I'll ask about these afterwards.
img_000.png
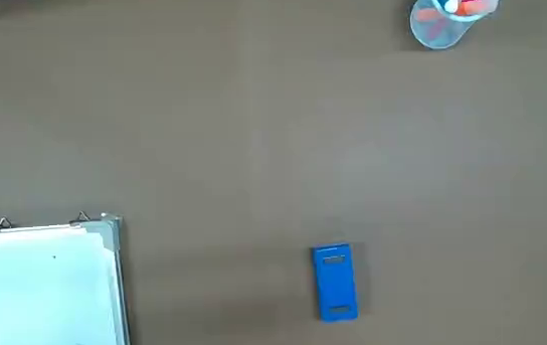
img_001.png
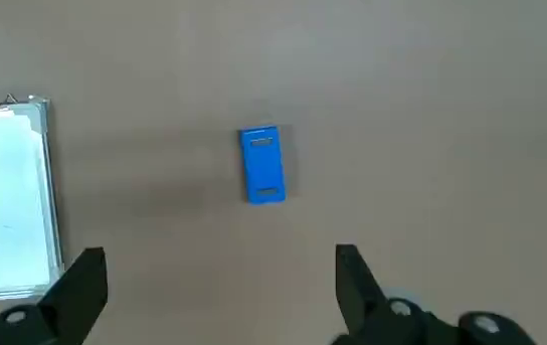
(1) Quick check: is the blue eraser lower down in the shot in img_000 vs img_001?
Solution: Yes.
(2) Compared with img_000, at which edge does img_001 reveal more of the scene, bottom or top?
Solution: Bottom.
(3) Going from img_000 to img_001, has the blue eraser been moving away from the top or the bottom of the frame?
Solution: The bottom.
